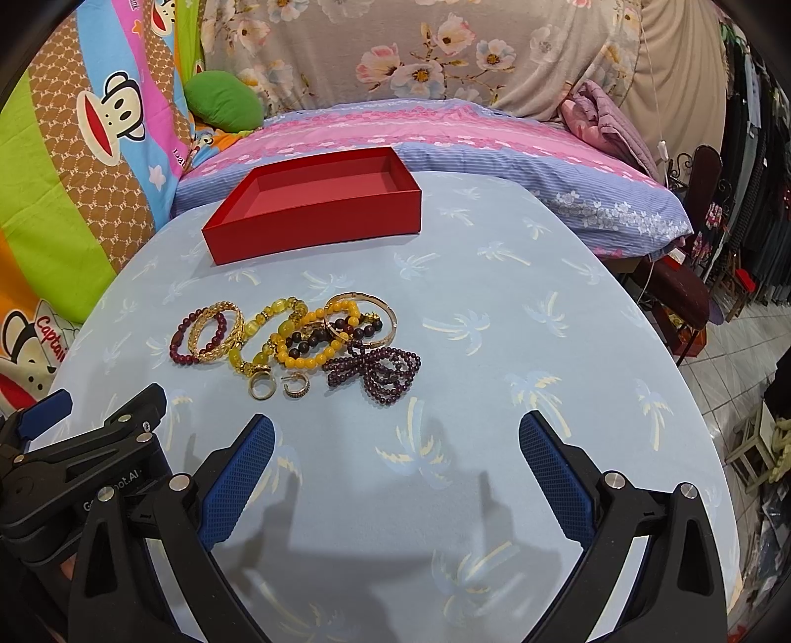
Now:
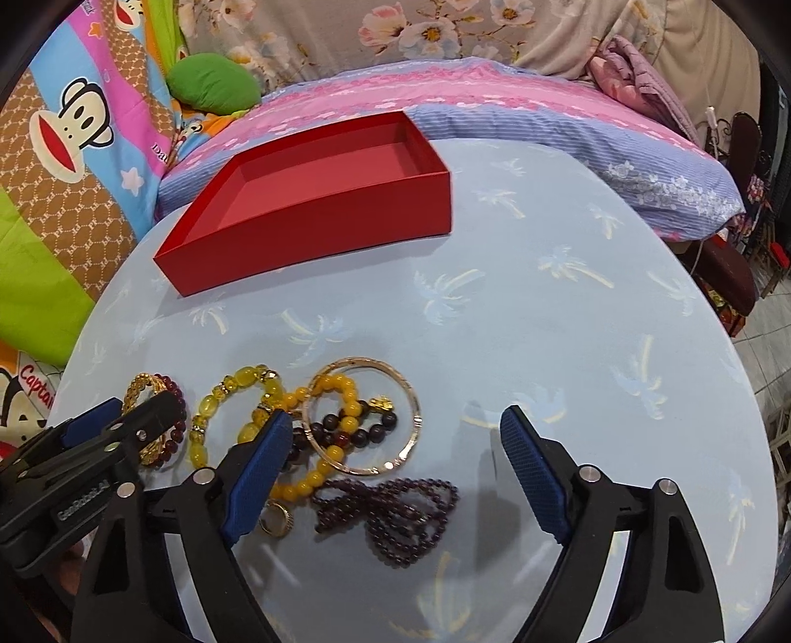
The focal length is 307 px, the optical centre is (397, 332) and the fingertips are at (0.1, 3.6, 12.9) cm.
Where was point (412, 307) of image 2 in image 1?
[392, 271]
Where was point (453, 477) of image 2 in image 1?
[417, 353]
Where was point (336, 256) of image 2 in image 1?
[337, 244]
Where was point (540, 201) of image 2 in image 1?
[487, 216]
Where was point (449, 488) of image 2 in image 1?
[414, 357]
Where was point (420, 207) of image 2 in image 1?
[398, 214]
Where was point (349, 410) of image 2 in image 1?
[353, 313]
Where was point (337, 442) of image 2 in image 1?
[345, 331]
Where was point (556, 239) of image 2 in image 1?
[493, 238]
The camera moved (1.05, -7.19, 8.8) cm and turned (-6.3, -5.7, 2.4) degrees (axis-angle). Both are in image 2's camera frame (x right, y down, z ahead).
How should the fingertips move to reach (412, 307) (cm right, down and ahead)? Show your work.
Same point in image 1: (392, 271)
Lens distortion: small
With the camera's turn undone = (392, 271) rotated by (6.3, 5.7, -2.4) degrees = (420, 234)
Shift in y = 234 - 307 = -73 px
Pixels from centre = 234 - 332 = -98 px
Depth = (focal length · move down - pixels from centre · move ahead) / shift = (307 · (-7.19) - (-98) · 8.8) / (-73) = (-2207.33 - (-862.4)) / (-73) = -1344.93 / (-73) = 18.4 cm
Right of the camera = (x - centre x) · depth / focal length = (412 - 397) · 18.4 / 307 = 0.9 cm
Down from the camera = (y - centre y) · depth / focal length = (307 - 332) · 18.4 / 307 = -1.5 cm
Offset = (right, down, depth) - fingertips = (0.9, -1.5, 18.4) - (0.1, 3.6, 12.9) = (0.8, -5.1, 5.5) cm
If I closed now, would that point be between the fingertips? no
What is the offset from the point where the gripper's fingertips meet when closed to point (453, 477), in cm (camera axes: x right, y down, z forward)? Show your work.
Same point in image 1: (417, 353)
Lens distortion: too large to triangulate
Depth by eye ≈ 12.1 cm
Right of the camera ≈ 2.4 cm
Down from the camera ≈ 6.2 cm
Offset = (right, down, depth) - fingertips = (2.4, 6.2, 12.1) - (0.1, 3.6, 12.9) = (2.3, 2.6, -0.8) cm
If I closed now, would that point be between the fingertips? no
